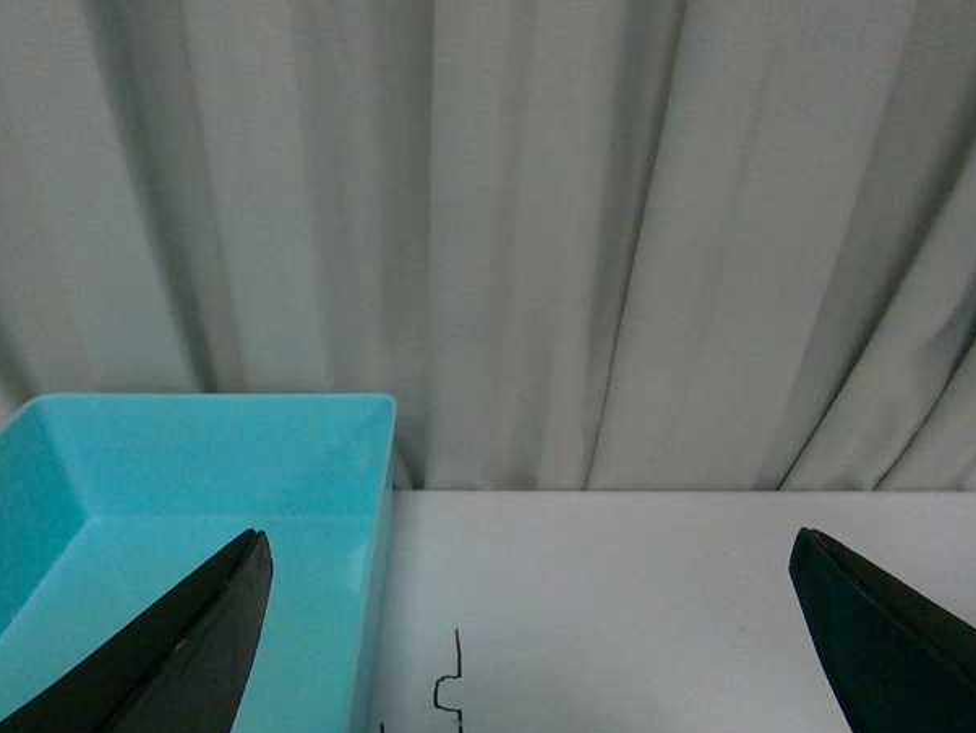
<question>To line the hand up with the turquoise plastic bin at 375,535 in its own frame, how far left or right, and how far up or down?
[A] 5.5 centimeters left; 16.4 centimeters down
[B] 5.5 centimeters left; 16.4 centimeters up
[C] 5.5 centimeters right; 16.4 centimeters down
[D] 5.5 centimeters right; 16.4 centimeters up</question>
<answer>[A] 5.5 centimeters left; 16.4 centimeters down</answer>
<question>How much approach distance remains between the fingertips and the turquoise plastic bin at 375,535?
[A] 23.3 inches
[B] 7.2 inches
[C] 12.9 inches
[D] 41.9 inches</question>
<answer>[B] 7.2 inches</answer>
